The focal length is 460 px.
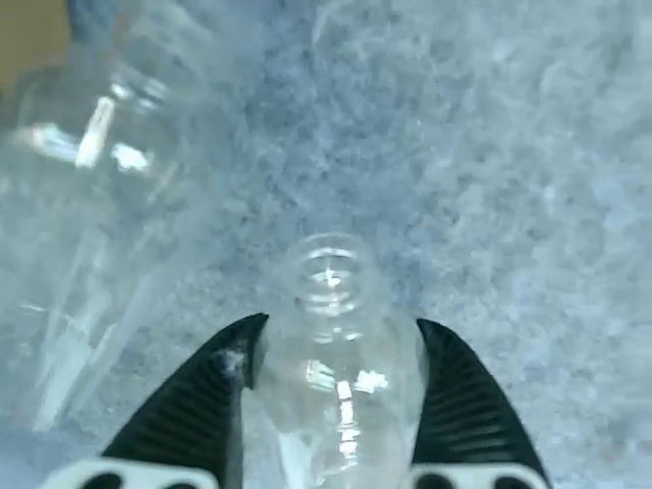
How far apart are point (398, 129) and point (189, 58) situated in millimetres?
46

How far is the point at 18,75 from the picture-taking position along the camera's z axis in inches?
3.97

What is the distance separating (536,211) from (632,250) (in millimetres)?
25

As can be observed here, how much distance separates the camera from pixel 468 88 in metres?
0.093

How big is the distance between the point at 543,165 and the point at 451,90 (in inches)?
1.04

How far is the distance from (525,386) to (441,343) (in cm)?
4.6

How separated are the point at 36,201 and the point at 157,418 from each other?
0.238 feet

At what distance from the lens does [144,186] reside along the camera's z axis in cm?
11.3

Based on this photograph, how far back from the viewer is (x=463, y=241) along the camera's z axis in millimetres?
112

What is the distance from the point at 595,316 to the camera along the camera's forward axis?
0.390ft

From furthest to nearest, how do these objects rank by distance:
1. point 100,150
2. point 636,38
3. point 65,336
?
1. point 65,336
2. point 100,150
3. point 636,38

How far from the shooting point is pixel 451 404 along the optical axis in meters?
0.089

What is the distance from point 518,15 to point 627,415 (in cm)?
11.8

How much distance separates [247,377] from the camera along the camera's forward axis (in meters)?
0.102

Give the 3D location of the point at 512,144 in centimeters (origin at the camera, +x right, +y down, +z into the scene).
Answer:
(3.7, -2.2, 9.8)

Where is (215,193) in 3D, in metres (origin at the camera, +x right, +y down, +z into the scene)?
(-0.030, -0.013, 0.112)

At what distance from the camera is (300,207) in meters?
0.112

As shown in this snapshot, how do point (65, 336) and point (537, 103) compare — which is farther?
point (65, 336)

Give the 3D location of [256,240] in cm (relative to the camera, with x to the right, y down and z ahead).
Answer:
(-2.1, -0.1, 11.8)

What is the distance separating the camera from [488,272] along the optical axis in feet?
0.380

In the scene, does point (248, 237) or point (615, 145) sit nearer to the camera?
point (615, 145)

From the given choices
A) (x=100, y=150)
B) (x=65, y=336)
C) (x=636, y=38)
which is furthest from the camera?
(x=65, y=336)

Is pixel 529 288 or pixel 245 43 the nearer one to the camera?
pixel 245 43
